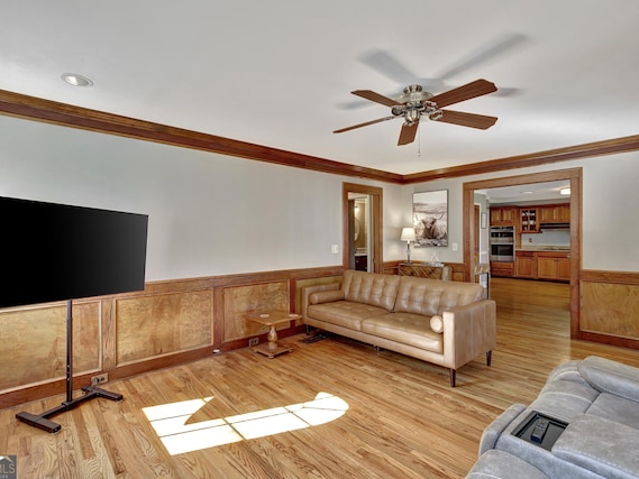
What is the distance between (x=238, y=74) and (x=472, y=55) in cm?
157

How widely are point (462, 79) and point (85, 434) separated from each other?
12.3 ft

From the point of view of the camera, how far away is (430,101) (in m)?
2.38

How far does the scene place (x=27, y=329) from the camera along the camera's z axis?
105 inches

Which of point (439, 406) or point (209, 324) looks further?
point (209, 324)

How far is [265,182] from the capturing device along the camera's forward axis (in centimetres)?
436

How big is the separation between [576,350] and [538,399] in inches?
128

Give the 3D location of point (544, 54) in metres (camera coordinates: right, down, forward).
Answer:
(1.43, -1.19, 2.17)

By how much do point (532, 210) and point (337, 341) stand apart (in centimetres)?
875

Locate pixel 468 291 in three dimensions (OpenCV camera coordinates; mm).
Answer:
(1620, 562, 3659)

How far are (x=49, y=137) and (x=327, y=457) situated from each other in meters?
3.39

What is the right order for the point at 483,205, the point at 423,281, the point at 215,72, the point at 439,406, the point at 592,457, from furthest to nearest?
the point at 483,205 → the point at 423,281 → the point at 439,406 → the point at 215,72 → the point at 592,457

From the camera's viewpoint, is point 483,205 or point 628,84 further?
point 483,205

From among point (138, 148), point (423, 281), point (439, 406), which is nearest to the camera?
point (439, 406)

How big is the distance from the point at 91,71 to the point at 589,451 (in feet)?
10.8

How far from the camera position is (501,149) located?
454 cm

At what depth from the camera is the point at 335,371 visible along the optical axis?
342cm

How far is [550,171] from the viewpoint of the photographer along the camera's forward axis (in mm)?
4719

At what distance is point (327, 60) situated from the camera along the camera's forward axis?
7.11 feet

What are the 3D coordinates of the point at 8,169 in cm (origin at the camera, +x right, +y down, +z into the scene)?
(-257, -58, 258)

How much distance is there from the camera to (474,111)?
3.15 meters

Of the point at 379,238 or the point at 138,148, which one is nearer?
the point at 138,148

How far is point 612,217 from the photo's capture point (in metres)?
4.30
